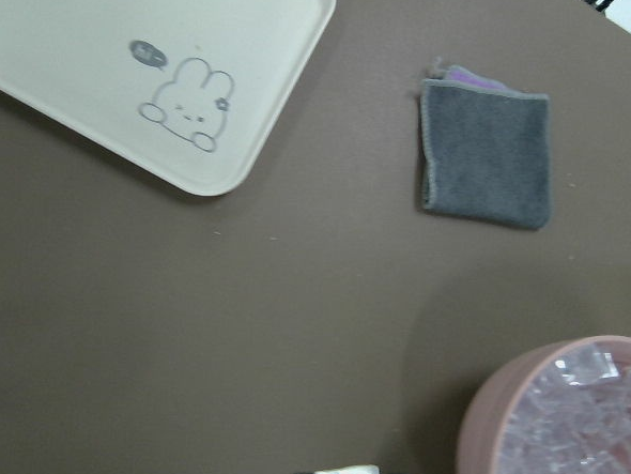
[request] Please tell me the depth of point (586, 414) as seen from the camera. Use centimetres.
[reply] 37.4cm
[request] Less than 17cm between the lens and point (393, 161)? (yes/no)
[reply] no
[request] I want to know how far point (11, 383) is from the camera. Use centimetres.
[reply] 31.4cm
[request] How far into the scene is point (124, 47), counting from the camera in centimetres?
[reply] 36.1cm
[request] What is the distance between the camera and point (212, 185) in centimetres?
[reply] 36.6cm
[request] Quick one: depth of point (35, 3) in centimetres?
[reply] 34.6cm
[request] Depth to point (142, 123), please. Use centimetres.
[reply] 35.7cm
